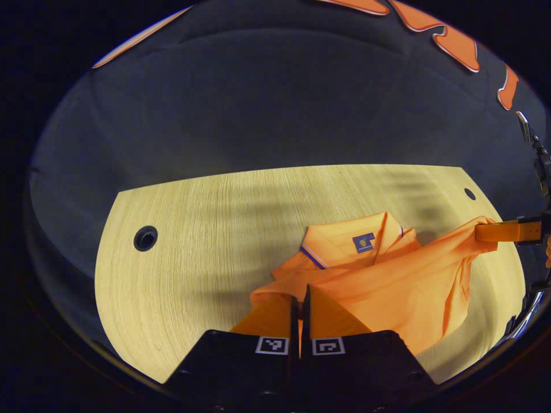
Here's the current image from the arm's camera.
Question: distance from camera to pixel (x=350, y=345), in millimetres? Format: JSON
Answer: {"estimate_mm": 54}

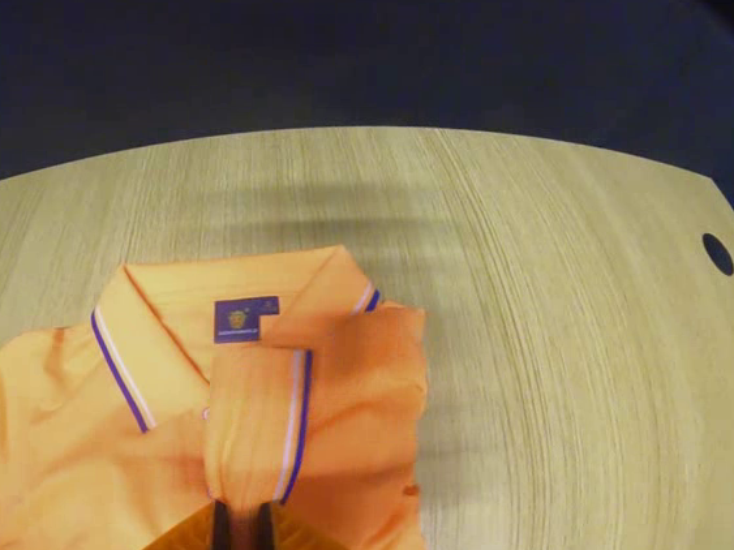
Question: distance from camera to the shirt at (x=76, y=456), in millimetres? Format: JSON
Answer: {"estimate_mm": 178}

